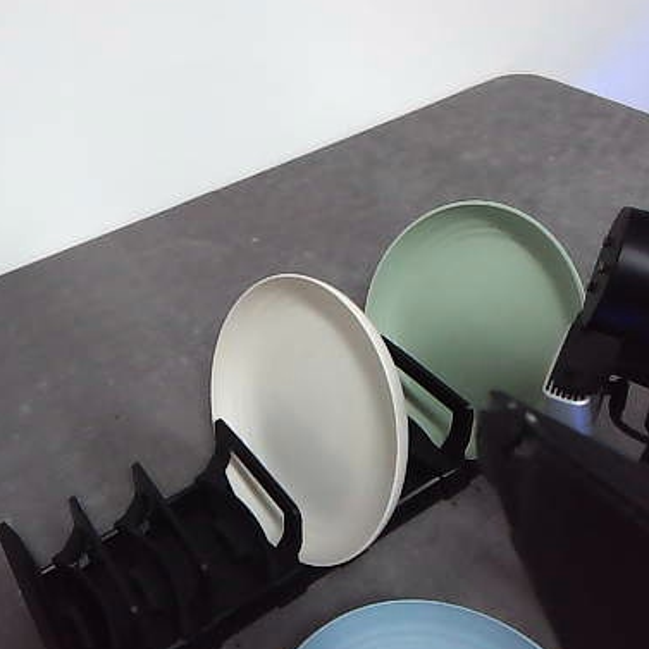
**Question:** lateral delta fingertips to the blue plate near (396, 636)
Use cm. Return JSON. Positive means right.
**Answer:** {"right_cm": 11.1}

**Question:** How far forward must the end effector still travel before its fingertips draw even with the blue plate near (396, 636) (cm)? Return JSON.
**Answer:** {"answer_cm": 27.5}

